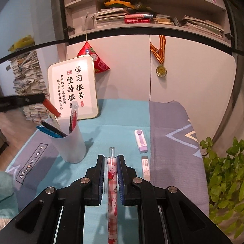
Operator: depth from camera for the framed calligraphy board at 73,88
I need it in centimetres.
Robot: Depth: 38.3 centimetres.
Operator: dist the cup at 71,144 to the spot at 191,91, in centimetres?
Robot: I'd say 63.6 centimetres.
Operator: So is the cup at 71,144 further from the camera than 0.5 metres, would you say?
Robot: No.
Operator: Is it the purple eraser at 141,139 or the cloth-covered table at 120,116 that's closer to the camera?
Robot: That's the purple eraser.
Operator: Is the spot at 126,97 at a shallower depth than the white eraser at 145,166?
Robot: No.
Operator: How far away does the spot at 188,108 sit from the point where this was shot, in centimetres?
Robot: 61.8 centimetres or so.
